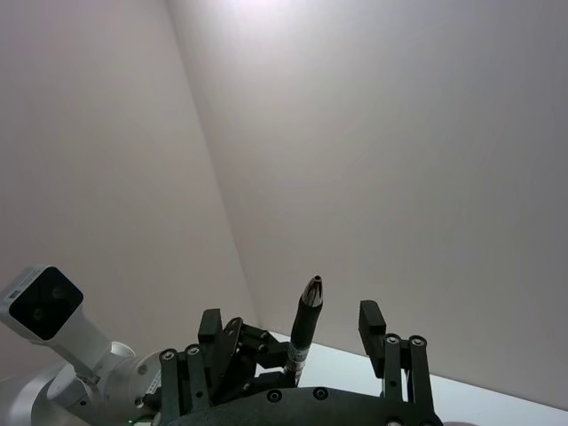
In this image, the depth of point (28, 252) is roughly 625mm.
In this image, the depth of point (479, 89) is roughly 456mm.
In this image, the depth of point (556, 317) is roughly 461mm.
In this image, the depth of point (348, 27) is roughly 558mm.
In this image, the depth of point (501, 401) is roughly 534mm.
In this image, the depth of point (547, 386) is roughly 494mm.
